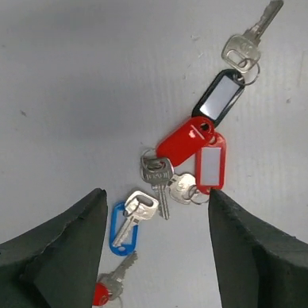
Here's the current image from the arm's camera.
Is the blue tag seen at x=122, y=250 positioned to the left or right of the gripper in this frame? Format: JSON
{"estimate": "left"}
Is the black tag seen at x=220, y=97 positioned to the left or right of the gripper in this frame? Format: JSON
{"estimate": "right"}
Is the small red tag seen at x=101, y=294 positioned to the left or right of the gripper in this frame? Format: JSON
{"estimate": "left"}
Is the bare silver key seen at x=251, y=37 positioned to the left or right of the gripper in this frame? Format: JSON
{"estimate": "right"}
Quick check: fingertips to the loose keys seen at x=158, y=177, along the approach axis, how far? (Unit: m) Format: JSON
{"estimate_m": 0.058}
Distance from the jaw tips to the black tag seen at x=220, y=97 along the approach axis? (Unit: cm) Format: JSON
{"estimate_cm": 9.4}
